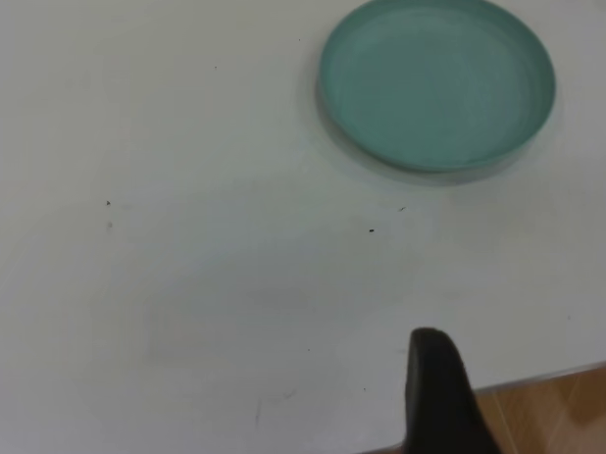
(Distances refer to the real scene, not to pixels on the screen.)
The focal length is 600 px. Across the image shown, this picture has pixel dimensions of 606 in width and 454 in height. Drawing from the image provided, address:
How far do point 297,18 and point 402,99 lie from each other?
5.34 inches

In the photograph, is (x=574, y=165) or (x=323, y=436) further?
(x=574, y=165)

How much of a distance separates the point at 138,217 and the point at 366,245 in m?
0.182

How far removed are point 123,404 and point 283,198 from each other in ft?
0.639

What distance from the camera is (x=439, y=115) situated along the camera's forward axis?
1.694ft

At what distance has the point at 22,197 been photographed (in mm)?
492

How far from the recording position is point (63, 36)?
57.0 cm

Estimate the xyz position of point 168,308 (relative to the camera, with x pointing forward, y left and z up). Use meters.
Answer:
(0.446, 0.100, -0.061)

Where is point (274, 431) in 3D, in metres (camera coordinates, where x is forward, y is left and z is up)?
(0.405, 0.019, -0.138)

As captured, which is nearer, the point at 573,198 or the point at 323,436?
the point at 323,436

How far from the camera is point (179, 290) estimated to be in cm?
45.2

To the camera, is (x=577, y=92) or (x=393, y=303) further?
(x=577, y=92)

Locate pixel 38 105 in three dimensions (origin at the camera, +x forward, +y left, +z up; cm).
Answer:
(53.4, 23.2, 10.7)

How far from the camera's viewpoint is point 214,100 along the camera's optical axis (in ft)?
1.749

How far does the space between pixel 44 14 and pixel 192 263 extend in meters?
0.308

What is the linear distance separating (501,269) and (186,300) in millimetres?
238

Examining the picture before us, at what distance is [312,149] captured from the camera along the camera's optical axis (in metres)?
0.507

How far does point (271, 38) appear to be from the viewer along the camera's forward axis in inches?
22.19

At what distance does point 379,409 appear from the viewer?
40.8 centimetres

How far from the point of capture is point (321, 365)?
424 mm

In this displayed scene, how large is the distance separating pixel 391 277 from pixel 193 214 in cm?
16.5
